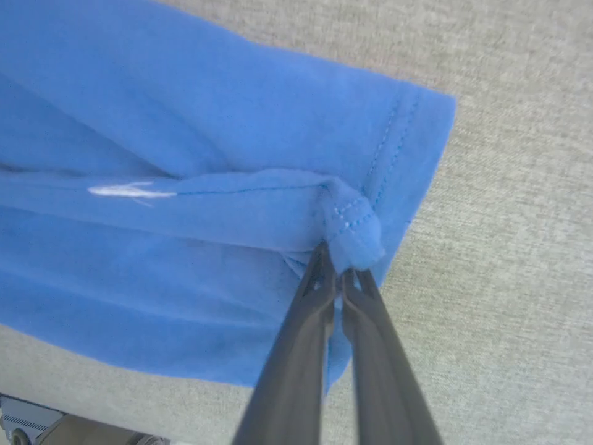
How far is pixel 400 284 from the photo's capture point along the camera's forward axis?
10.8cm

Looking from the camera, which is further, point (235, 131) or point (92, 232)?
point (92, 232)

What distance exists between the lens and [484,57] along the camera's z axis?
87 millimetres

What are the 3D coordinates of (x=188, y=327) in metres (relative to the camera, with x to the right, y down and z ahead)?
(-0.041, 0.041, 0.122)

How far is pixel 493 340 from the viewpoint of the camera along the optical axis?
0.356 feet

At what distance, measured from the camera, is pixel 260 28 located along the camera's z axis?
0.09 m

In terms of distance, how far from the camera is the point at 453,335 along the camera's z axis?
11.0 cm

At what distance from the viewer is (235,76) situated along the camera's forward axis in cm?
8.7

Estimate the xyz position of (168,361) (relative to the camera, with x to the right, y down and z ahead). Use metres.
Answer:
(-0.050, 0.055, 0.124)

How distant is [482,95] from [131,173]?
0.11 m

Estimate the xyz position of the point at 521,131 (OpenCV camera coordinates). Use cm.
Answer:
(7.2, -2.9, 9.0)

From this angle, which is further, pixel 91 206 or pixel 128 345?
pixel 128 345

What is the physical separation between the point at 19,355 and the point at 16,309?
0.03 m

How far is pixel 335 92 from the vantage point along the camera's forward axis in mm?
84

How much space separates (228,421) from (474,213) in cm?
13.8

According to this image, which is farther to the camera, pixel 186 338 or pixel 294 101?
pixel 186 338

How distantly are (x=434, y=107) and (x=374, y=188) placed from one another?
1.09 inches

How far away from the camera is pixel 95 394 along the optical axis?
0.472ft

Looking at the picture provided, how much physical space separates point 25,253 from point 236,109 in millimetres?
99

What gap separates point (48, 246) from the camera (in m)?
0.12

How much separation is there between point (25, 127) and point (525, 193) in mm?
166
